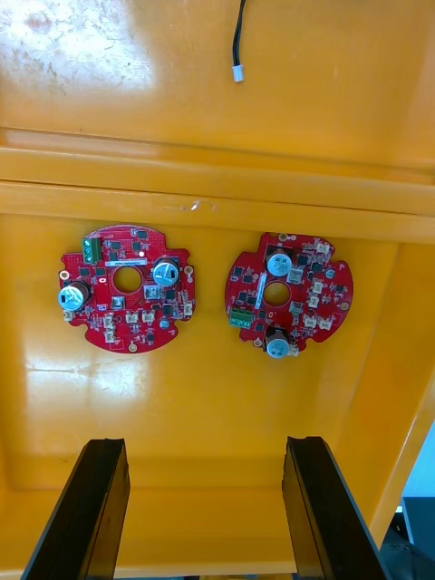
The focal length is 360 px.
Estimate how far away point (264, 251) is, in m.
0.246
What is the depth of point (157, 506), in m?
0.324
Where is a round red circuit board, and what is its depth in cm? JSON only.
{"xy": [319, 296], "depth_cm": 25.3}
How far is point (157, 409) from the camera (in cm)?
29.9
